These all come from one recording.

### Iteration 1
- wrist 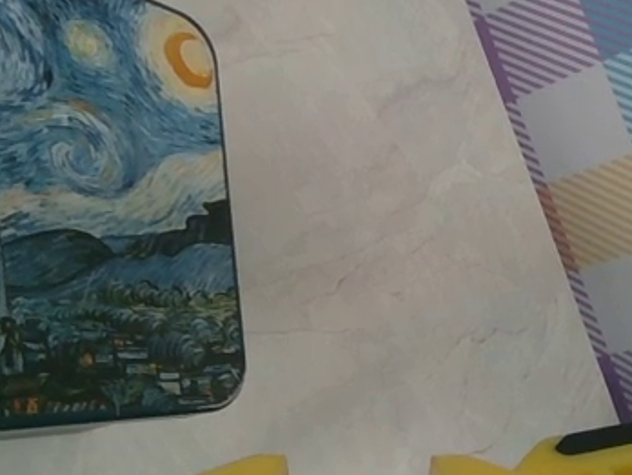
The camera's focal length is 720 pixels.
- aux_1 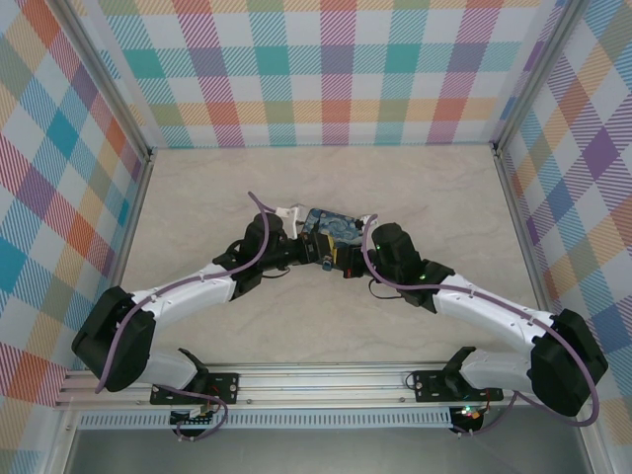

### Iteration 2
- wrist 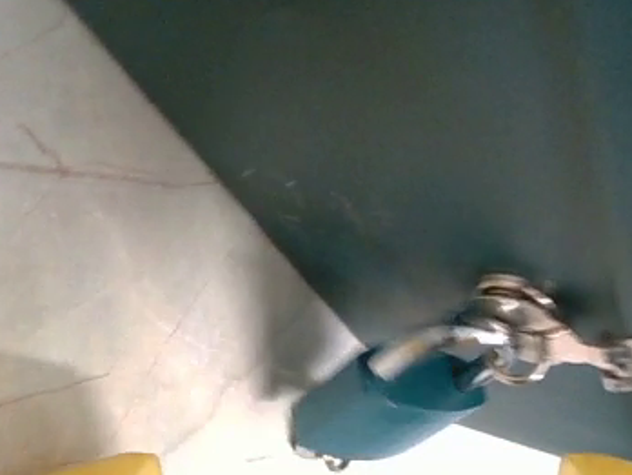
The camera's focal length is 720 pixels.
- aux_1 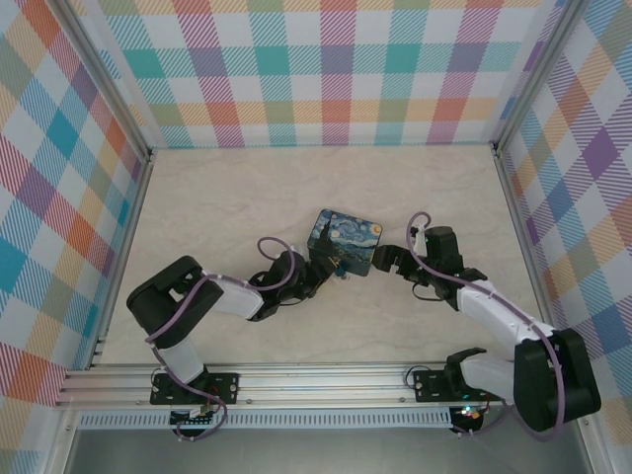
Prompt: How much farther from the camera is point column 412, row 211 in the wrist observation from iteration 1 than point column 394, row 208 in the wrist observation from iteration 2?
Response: 36.3 centimeters

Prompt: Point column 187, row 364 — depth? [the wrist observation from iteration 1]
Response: 20.0 centimeters

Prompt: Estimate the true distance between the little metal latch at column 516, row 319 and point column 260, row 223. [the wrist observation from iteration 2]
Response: 4.5 centimeters

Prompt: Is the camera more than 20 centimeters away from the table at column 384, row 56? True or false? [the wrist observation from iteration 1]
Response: true

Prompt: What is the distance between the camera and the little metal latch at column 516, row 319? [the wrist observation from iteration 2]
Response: 9.6 centimeters

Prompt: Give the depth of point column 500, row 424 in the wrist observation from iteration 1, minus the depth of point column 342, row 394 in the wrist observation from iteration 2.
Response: 34.4 centimeters

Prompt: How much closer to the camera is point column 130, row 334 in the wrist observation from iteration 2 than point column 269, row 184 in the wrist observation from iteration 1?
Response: 25.9 centimeters

